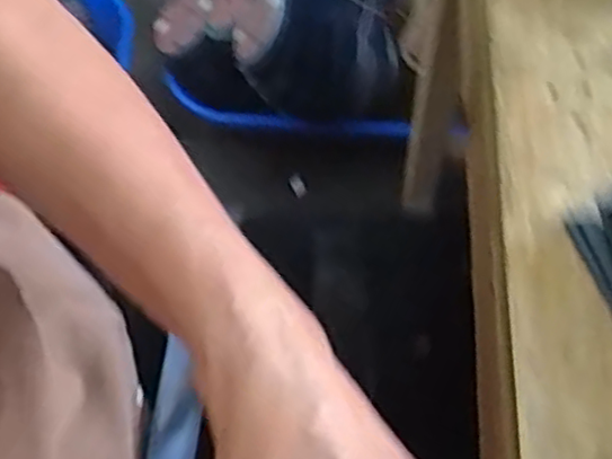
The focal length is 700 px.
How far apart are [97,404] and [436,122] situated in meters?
0.729

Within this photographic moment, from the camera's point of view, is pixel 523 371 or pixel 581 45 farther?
pixel 581 45

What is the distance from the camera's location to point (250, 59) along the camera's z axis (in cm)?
94.1

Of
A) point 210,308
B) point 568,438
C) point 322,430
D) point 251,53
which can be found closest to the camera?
point 322,430

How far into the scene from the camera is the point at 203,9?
1011 millimetres

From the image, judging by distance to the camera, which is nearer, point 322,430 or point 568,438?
point 322,430

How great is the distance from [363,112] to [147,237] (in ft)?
2.538

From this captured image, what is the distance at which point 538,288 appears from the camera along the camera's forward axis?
321 mm

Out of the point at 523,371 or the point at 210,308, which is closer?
the point at 210,308

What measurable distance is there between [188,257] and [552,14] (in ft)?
0.925

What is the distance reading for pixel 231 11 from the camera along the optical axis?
976 millimetres

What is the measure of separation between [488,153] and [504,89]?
1.42 inches

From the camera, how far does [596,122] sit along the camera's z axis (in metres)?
0.361

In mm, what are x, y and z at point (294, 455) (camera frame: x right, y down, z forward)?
(-3, 57, 188)

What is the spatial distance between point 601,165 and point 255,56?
0.660 m

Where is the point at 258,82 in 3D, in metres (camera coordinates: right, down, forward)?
(-0.067, -0.211, 0.981)

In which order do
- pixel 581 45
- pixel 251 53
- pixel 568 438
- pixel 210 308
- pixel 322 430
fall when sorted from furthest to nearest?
pixel 251 53 > pixel 581 45 > pixel 568 438 > pixel 210 308 > pixel 322 430

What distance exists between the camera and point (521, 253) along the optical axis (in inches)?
12.93

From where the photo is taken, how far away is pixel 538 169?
0.352 metres

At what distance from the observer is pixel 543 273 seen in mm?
326

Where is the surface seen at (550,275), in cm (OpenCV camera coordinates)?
(11.4, 2.1, 32.5)

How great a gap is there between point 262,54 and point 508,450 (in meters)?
0.729

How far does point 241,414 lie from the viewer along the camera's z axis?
19.7 cm
